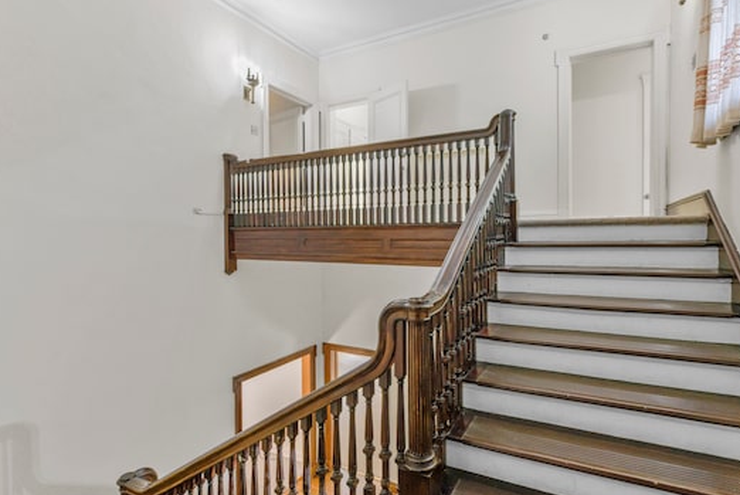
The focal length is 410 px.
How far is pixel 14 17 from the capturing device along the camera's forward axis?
281cm

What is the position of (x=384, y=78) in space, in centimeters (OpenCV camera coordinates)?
(20, -214, 511)

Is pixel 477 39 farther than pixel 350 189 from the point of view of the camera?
Yes

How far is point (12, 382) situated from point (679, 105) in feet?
17.9

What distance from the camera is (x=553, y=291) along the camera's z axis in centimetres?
244

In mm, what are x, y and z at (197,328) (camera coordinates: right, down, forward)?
(-1628, 765, 4061)

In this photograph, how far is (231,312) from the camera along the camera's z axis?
14.5ft

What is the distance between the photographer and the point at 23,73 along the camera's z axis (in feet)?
9.42

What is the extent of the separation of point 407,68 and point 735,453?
4.68 metres

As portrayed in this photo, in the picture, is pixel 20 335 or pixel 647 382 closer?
pixel 647 382

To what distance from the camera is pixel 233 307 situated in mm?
4437

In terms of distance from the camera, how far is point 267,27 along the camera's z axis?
15.4 ft

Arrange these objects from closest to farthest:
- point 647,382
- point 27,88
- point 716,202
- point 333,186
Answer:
point 647,382, point 716,202, point 27,88, point 333,186

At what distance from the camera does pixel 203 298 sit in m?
4.11

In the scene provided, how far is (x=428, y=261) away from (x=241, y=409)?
9.00 ft

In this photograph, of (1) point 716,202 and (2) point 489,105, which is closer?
(1) point 716,202

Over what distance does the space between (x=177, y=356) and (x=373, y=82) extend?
3.81 metres

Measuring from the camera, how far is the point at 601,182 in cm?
495

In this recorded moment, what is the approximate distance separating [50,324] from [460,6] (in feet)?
15.5

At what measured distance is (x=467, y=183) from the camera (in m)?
3.08

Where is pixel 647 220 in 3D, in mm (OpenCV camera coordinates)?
(1802, -175, 2527)

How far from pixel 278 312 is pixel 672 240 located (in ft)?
13.4

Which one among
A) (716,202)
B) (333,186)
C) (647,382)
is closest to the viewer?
(647,382)
